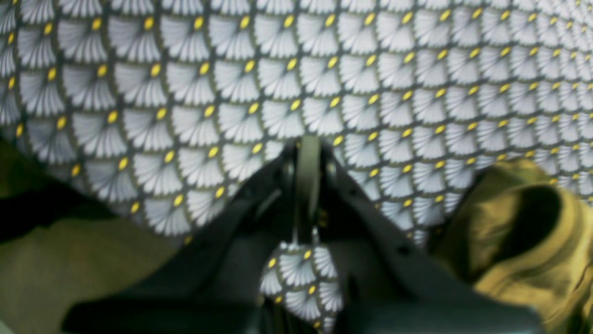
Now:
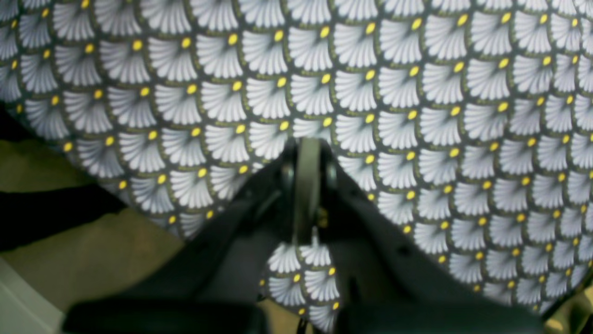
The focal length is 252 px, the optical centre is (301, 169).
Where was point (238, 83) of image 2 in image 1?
[152, 20]
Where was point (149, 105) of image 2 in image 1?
[48, 40]
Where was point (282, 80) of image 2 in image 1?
[200, 19]
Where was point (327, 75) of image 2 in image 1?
[247, 17]
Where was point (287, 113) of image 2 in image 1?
[207, 54]
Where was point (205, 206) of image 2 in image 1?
[117, 155]
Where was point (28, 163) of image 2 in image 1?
out of view
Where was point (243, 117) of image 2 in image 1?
[159, 56]
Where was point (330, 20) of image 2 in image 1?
out of view
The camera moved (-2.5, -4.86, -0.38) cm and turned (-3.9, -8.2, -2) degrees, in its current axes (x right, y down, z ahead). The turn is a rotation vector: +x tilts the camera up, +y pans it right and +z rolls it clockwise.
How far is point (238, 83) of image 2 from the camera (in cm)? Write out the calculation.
Same point in image 1: (152, 20)
Lens distortion: small
Without the rotation = (152, 20) rotated by (3.9, 8.2, 2) degrees = (197, 3)
Disparity in y = 3 - 83 = -80 px
Pixels from centre = 3 - 169 = -166 px
Depth = (focal length * move down - pixels from centre * move ahead) / disparity = (252 * (-4.86) - (-166) * (-0.38)) / (-80) = (-1224.72 - 63.08) / (-80) = -1287.8 / (-80) = 16.1 cm
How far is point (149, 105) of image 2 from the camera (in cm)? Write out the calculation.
Same point in image 1: (48, 40)
Lens distortion: too large to triangulate
Estimated depth: about 16.0 cm
